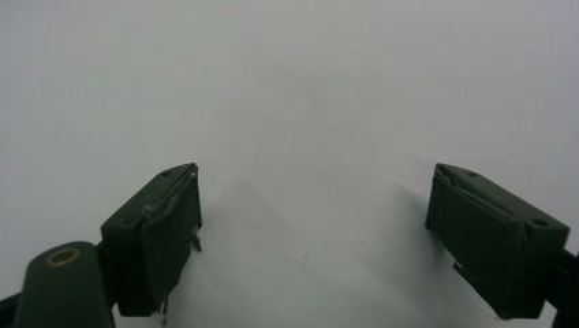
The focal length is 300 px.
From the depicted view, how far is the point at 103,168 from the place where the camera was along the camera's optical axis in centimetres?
11.5

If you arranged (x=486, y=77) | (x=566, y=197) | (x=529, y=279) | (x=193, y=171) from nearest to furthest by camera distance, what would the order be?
(x=529, y=279) → (x=193, y=171) → (x=566, y=197) → (x=486, y=77)

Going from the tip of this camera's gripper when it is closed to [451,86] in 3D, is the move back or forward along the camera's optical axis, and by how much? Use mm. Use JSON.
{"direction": "forward", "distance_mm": 23}

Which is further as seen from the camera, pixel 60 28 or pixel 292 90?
pixel 60 28

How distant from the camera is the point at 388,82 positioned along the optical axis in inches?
5.37

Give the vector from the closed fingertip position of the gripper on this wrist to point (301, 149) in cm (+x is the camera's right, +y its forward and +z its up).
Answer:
(-0.4, 0.7, 1.2)

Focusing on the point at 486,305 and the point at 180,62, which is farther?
the point at 180,62

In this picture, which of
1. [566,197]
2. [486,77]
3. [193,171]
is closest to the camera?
[193,171]

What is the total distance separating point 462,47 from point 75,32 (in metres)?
0.20

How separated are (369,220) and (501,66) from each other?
0.352ft

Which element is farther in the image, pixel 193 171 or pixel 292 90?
pixel 292 90

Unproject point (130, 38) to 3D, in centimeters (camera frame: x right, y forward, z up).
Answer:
(-8.1, 15.0, 6.3)

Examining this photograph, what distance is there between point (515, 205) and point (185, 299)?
0.09 metres

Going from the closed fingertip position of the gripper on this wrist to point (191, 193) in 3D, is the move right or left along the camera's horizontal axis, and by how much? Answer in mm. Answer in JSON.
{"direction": "left", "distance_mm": 36}

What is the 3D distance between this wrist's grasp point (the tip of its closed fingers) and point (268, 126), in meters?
0.03

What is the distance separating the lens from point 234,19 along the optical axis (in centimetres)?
15.7

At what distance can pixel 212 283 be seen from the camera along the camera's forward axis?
9.6cm

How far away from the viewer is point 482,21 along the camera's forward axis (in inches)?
6.29

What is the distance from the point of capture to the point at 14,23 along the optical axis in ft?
0.51

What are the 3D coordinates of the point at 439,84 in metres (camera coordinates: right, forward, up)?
(0.069, 0.136, 0.037)

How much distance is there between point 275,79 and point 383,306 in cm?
10.1

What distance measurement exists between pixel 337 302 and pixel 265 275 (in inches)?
0.96

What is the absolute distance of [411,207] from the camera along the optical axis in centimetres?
10.8

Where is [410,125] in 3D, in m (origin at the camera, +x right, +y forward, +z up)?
(0.051, 0.125, 0.016)

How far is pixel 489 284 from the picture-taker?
0.07 metres

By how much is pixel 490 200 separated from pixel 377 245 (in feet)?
0.14

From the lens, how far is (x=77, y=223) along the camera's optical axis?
10.5cm
